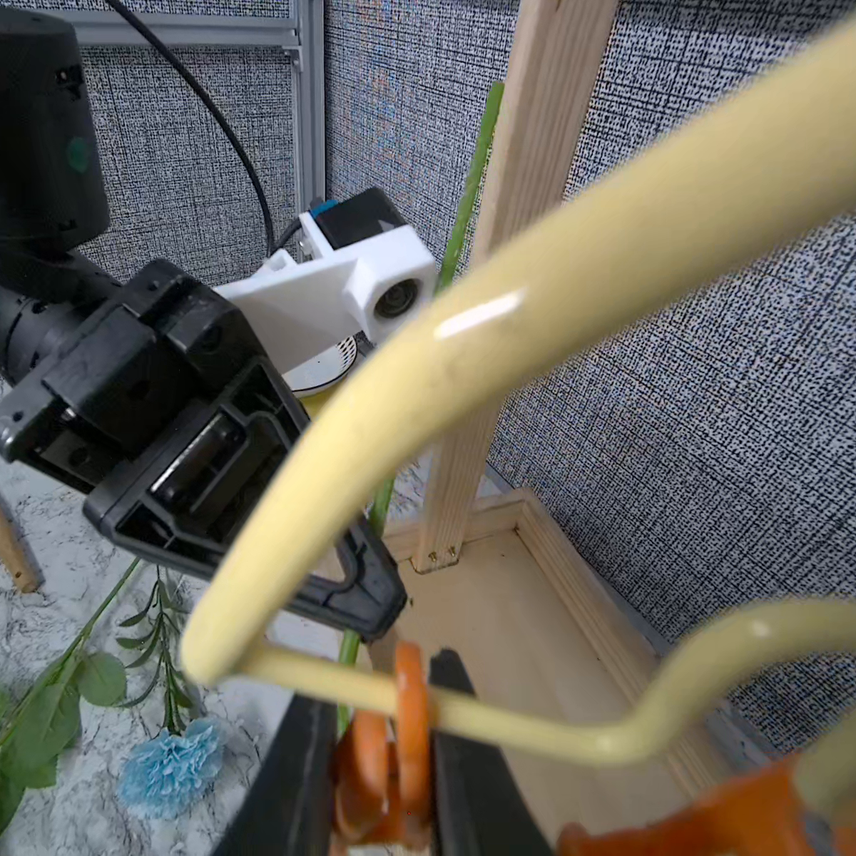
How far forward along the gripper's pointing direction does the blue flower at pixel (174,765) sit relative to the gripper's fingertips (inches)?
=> 5.2 inches
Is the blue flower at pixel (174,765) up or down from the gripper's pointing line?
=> down
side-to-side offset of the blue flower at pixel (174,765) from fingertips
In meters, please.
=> 0.143 meters to the left
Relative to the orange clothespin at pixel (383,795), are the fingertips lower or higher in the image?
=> higher
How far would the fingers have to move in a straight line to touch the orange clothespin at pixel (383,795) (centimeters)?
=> 2.1 centimeters
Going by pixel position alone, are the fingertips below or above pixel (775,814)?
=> above
